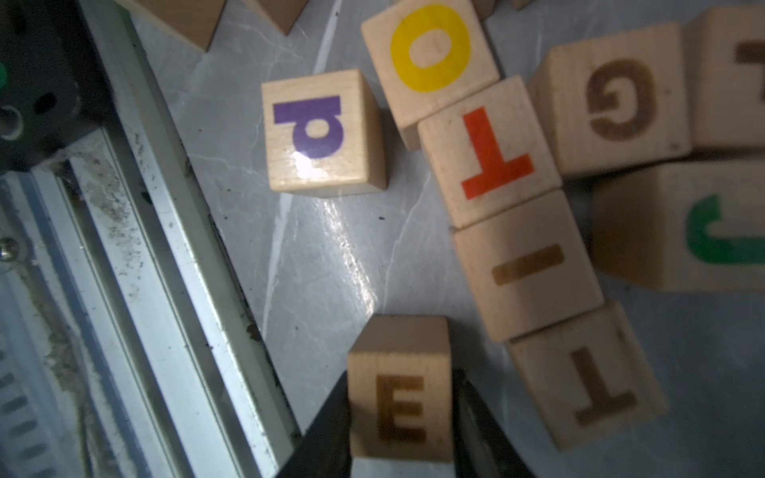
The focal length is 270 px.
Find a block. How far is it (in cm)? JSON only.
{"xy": [484, 145], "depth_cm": 6.9}
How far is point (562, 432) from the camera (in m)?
0.070
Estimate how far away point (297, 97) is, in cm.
7.3
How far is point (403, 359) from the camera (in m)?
0.076
